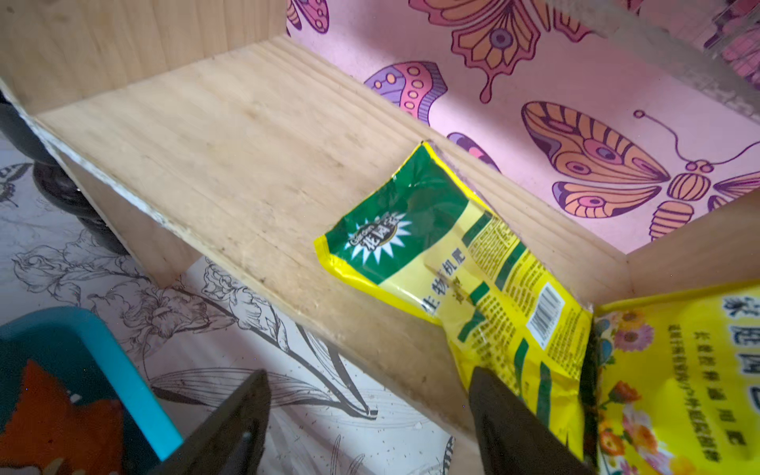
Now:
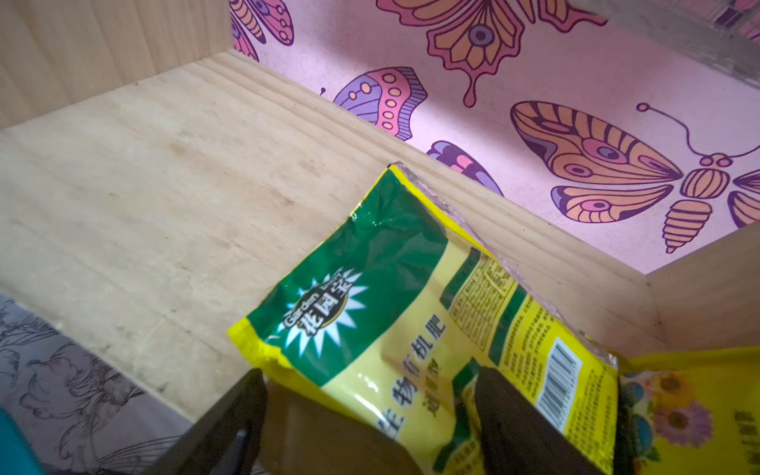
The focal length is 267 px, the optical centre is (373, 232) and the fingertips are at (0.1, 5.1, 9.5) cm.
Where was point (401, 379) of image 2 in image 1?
[438, 279]
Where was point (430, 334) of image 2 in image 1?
[455, 260]
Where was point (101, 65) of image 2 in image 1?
[192, 41]
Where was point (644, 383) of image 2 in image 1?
[611, 318]
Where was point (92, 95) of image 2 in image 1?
[182, 65]
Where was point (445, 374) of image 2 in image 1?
[465, 289]
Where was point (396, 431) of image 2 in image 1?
[434, 309]
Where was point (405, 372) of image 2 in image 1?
[440, 276]
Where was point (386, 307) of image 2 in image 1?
[425, 236]
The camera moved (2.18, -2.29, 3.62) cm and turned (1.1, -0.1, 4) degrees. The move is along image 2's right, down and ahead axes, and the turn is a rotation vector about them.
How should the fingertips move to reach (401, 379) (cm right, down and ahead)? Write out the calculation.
Same point in image 1: (438, 279)
Lens distortion: small
With the camera's turn undone = (438, 279) rotated by (-1.1, 0.1, -4) degrees = (442, 280)
Disparity in y = 280 - 379 = -99 px
Pixels from centre = 280 - 232 = 48 px
Depth = (focal length × move down - pixels from centre × move ahead) / disparity = (267 × (-2.29) - 48 × 3.62) / (-99) = (-611.43 - 173.76) / (-99) = -785.19 / (-99) = 7.9 cm
Right of the camera ≈ 0.8 cm
Down from the camera ≈ 4.1 cm
Offset = (right, down, depth) - fingertips = (0.8, 4.1, 7.9) - (0.1, 5.1, 9.5) = (0.7, -1.0, -1.6) cm
Between the fingers? maybe
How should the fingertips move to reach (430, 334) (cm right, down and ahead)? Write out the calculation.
Same point in image 1: (455, 260)
Lens distortion: small
With the camera's turn undone = (455, 260) rotated by (-1.1, 0.1, -4) degrees = (458, 259)
Disparity in y = 259 - 334 = -75 px
Pixels from centre = 259 - 232 = 27 px
Depth = (focal length × move down - pixels from centre × move ahead) / disparity = (267 × (-2.29) - 27 × 3.62) / (-75) = (-611.43 - 97.74) / (-75) = -709.17 / (-75) = 9.5 cm
Right of the camera ≈ 2.0 cm
Down from the camera ≈ 3.4 cm
Offset = (right, down, depth) - fingertips = (2.0, 3.4, 9.5) - (0.1, 5.1, 9.5) = (1.9, -1.7, 0.0) cm
Between the fingers? maybe
